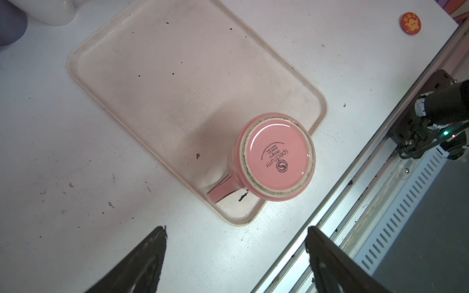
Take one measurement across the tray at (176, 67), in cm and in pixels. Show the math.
Physical size ≈ 27.6 cm
Edges: (149, 150), (255, 33)
Apparent size = √((255 - 149)² + (150 - 33)²) = 158 px
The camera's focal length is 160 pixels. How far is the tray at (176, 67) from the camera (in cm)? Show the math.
Depth = focal length × physical size / apparent size = 160 × 27.6 / 158 = 27.9 cm
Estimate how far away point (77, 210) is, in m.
0.24
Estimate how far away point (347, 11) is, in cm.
35.4
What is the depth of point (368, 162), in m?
0.30
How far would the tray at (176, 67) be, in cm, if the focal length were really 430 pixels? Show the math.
Depth = focal length × physical size / apparent size = 430 × 27.6 / 158 = 75.1 cm
